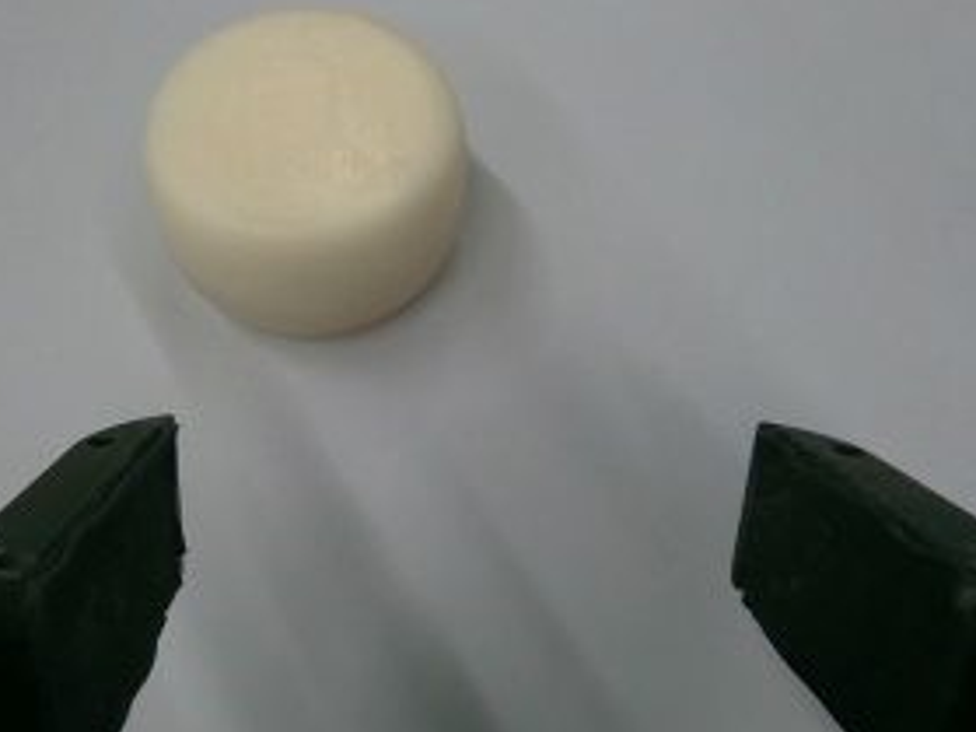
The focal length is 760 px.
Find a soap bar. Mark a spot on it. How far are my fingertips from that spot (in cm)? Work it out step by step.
Where the fingertips would meet: pixel (443, 446), depth ~ 11.2 cm
Soap bar: pixel (313, 166), depth ~ 14.3 cm
Forward = object depth - fingertip depth = 14.3 - 11.2 = 3.1 cm
Right of the fingertips ~ -2.2 cm
Down from the fingertips ~ -5.1 cm
Distance = sqrt(forward**2 + right**2 + down**2) = sqrt(3.1**2 + (-2.2)**2 + (-5.1)**2) = 6.4 cm
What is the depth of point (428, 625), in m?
0.14
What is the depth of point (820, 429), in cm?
15.5
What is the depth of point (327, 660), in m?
0.14
